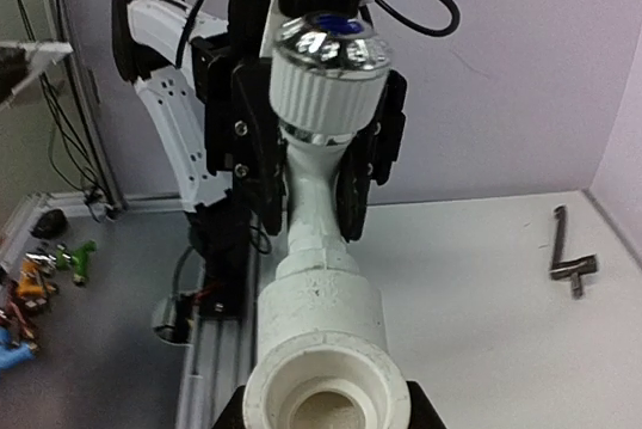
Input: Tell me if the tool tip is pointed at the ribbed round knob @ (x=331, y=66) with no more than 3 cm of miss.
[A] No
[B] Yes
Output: A
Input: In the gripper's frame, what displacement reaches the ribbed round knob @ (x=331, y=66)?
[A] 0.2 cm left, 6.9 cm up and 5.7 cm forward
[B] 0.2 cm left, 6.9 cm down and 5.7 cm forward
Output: A
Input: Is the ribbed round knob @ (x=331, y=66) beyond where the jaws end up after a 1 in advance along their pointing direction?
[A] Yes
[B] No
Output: A
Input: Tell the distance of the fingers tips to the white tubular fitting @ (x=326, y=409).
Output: 1.4 cm
